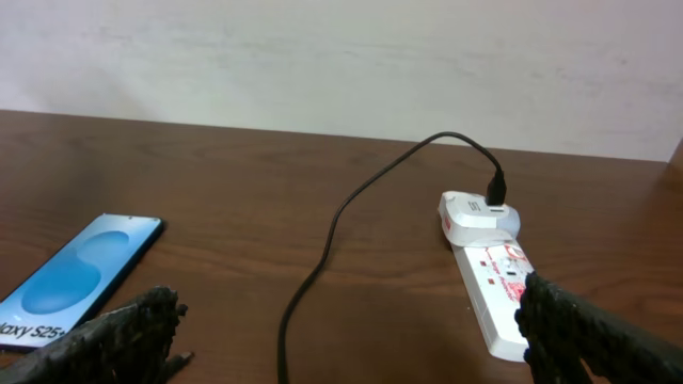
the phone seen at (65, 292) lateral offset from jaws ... left by 22 centimeters
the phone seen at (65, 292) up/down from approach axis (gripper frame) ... down by 12 centimeters
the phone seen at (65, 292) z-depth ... 28 centimeters
